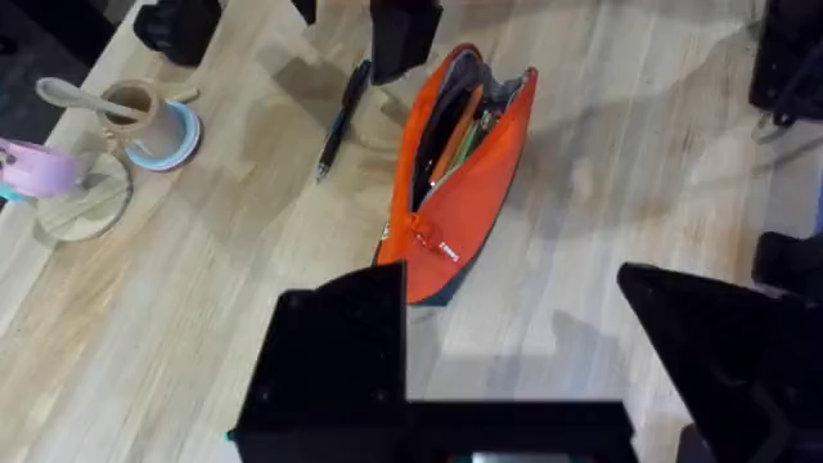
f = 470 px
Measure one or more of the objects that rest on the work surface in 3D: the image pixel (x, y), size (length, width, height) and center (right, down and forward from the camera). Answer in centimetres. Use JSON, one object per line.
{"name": "orange pencil case", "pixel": [440, 230], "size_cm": [22.1, 8.9, 10.0], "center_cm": [4.1, -4.7, 40.1]}

